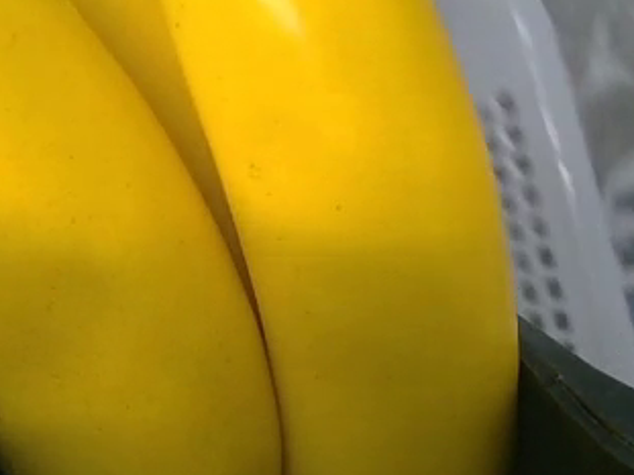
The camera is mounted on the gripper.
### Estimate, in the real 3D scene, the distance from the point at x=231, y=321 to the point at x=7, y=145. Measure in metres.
0.030 metres

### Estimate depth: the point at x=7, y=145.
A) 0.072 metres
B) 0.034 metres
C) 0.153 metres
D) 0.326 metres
A)

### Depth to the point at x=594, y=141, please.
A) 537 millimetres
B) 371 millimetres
B)

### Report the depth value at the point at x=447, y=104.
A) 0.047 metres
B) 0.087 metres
B)

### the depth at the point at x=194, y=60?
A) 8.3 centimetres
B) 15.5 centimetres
A)

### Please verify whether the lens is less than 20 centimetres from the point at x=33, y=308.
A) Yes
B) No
A)

